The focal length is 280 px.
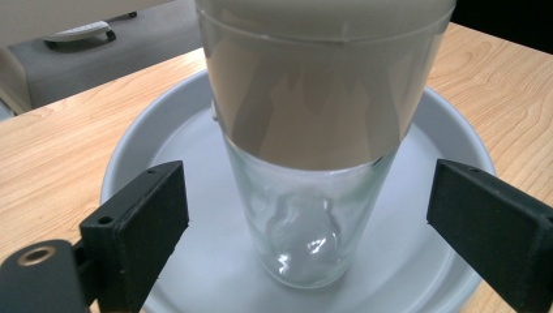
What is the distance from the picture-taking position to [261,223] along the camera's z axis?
0.372 feet

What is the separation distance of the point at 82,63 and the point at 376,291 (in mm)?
1848

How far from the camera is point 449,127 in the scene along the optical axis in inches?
8.11

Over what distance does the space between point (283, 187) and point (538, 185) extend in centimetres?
23.5

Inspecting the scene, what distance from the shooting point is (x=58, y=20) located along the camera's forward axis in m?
1.116

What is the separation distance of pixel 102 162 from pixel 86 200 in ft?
0.131

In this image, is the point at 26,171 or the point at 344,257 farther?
the point at 26,171

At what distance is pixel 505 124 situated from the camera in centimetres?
25.8

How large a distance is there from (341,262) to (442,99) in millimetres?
151

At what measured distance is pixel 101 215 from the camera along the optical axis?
6.3cm

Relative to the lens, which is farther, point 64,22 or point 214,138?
point 64,22

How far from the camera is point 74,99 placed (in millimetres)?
315

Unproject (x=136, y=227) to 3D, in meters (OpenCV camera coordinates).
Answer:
(-0.033, 0.017, 0.066)

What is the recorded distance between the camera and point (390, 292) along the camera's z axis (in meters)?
0.154

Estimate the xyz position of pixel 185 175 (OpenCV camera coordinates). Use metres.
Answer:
(-0.070, 0.015, 0.220)

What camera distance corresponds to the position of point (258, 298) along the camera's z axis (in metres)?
0.158

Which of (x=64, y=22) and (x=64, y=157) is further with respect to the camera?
(x=64, y=22)

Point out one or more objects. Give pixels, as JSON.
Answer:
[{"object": "glass", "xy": [307, 196]}]
